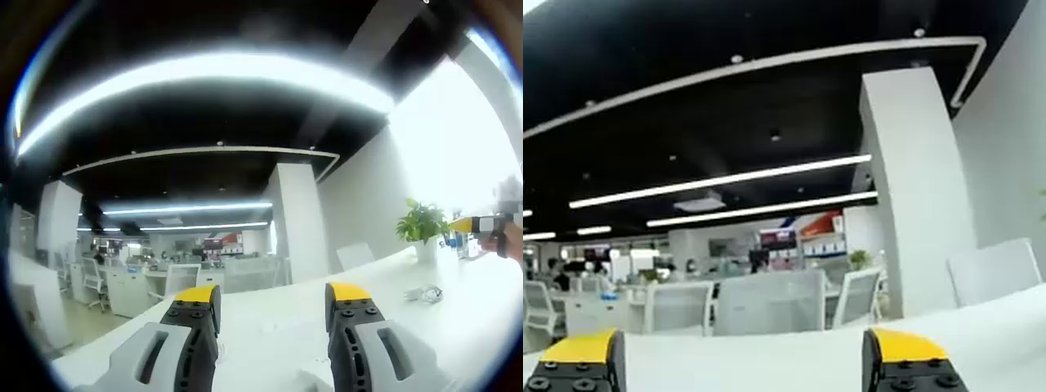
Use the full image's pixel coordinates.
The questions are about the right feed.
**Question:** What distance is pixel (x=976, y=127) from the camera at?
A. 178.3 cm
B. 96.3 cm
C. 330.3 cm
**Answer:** C. 330.3 cm

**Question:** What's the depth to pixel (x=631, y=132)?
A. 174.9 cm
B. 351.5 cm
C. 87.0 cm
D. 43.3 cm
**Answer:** B. 351.5 cm

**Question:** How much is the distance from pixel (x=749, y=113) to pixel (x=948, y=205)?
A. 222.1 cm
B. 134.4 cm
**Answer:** A. 222.1 cm

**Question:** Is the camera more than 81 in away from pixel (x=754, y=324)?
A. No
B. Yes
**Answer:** A. No

